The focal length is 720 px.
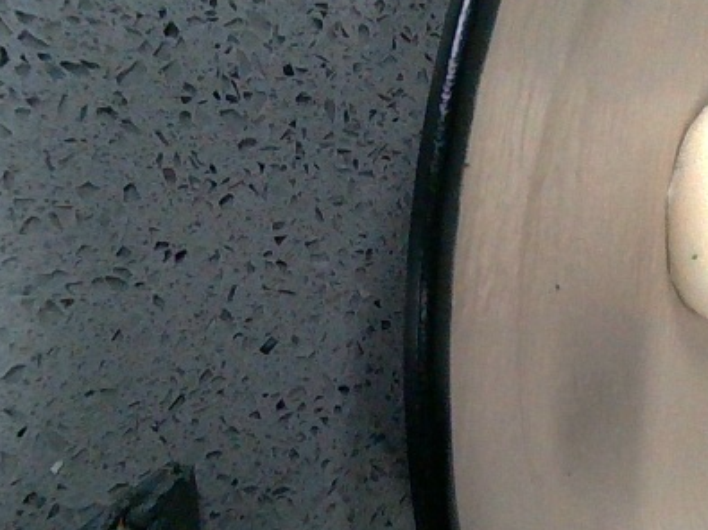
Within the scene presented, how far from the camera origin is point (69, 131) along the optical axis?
99 mm

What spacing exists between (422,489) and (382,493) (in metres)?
0.065

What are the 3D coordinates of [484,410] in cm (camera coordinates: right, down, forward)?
(1.6, 1.8, 8.7)

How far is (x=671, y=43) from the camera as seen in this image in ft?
0.498

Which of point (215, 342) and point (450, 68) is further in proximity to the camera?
point (215, 342)

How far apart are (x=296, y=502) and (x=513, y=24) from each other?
3.44 inches

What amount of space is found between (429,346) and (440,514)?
0.020 metres

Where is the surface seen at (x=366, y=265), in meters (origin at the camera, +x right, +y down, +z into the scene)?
(0.003, 0.000, 0.133)

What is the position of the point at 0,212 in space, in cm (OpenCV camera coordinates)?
(-4.4, -0.6, 9.4)

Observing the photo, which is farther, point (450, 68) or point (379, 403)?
point (379, 403)

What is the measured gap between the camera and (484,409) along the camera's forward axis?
8.7 centimetres

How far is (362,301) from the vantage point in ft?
0.439

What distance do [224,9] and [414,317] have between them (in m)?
0.063

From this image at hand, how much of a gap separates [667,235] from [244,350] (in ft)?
0.327

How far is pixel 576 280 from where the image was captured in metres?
0.137

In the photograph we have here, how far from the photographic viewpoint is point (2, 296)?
95 mm

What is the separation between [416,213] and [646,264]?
98 millimetres

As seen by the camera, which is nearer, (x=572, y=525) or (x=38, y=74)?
(x=38, y=74)

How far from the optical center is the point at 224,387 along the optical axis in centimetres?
11.6

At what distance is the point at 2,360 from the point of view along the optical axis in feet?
0.312

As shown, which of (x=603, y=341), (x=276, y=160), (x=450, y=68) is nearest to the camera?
(x=450, y=68)

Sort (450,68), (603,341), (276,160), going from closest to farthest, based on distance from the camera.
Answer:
(450,68) < (276,160) < (603,341)

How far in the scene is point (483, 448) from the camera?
0.286 feet
